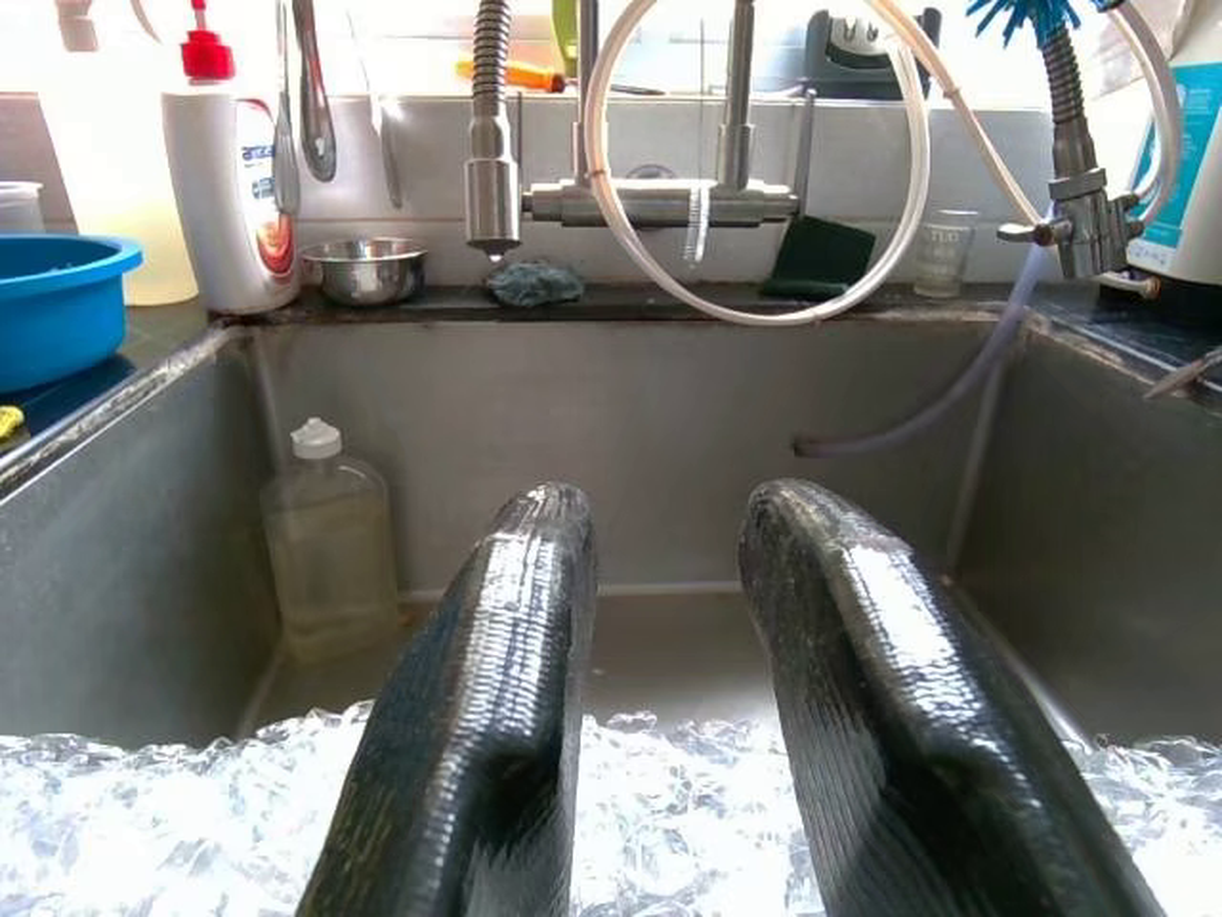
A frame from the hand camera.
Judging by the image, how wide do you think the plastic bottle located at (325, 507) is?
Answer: 7.7 centimeters
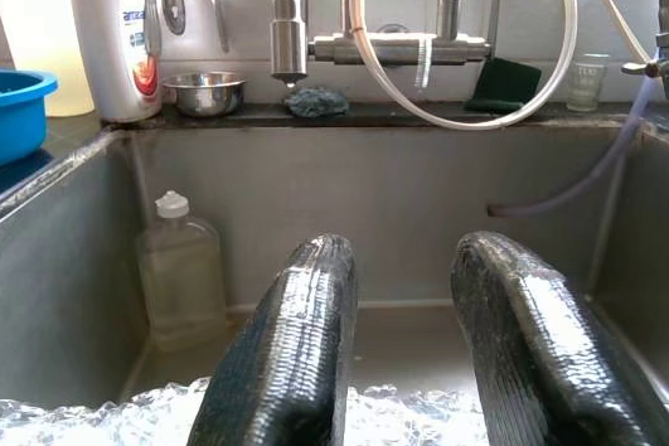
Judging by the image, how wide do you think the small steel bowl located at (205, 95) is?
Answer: 7.0 centimeters
